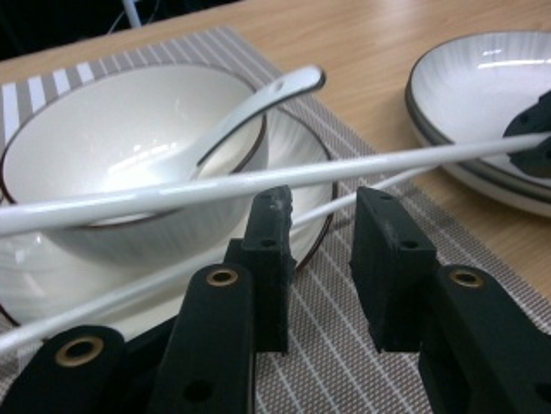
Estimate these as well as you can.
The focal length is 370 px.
Tell me the distance from the viewpoint to the white ceramic spoon at pixel (255, 107). [cm] Number only.
16.3
What distance is the small white dark-rimmed bowl at pixel (130, 145) from the camera at? [cm] Number only.
20.9
Let me know the depth of pixel (529, 390). [cm] Number only.
4.5
the camera and pixel (479, 259) less than 25cm apart?
yes
how far away is pixel (526, 40) from the camera in this shot
[cm] Number only.
27.4
If I drew a straight line from the white ceramic spoon at pixel (255, 107) to pixel (195, 197), how long would it be? [cm] Number only.
7.0
